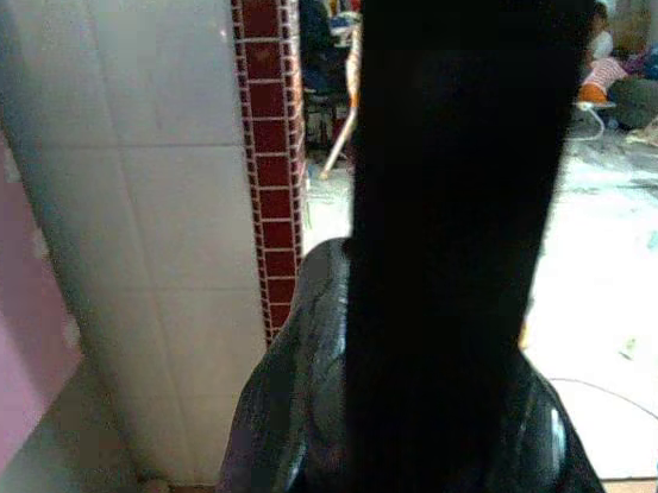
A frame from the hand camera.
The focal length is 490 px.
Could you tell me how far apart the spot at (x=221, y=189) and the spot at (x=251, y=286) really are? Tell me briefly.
I'd say 16.7 centimetres.
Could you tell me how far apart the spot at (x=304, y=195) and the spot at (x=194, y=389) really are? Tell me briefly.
I'd say 41.2 centimetres.
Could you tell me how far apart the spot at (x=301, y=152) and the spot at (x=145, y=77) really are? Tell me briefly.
I'd say 23.2 centimetres.
